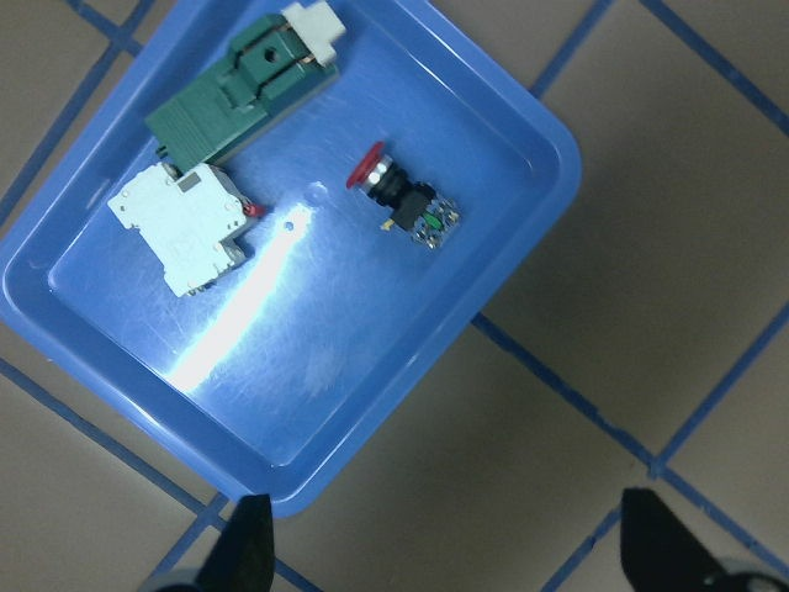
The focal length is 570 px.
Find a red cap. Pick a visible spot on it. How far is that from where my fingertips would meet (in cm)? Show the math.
Where the fingertips would meet: at (441, 502), depth ≈ 16.0 cm
Red cap: at (371, 159), depth ≈ 35.8 cm
Forward = object depth - fingertip depth = 35.8 - 16.0 = 19.8 cm
Right of the fingertips ≈ -3.0 cm
Down from the fingertips ≈ -14.4 cm
Straight-line distance = √(forward² + right² + down²) = √(19.8² + (-3.0)² + (-14.4)²) = 24.7 cm
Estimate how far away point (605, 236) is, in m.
0.40
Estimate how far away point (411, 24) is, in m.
0.35
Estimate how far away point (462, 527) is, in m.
0.43
